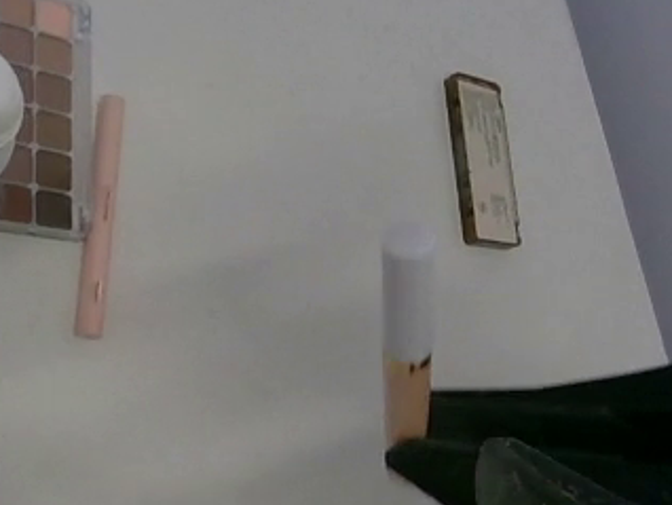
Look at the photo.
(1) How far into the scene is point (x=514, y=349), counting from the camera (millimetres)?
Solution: I'd estimate 614 millimetres.
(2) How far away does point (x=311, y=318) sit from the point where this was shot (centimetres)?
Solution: I'd say 49.7 centimetres.
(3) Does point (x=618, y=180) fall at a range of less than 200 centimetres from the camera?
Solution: yep
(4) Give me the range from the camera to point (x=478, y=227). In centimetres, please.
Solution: I'd estimate 60.7 centimetres.
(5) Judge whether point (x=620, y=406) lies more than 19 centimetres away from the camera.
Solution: yep
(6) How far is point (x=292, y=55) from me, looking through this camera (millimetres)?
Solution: Point (x=292, y=55) sits about 541 millimetres away.
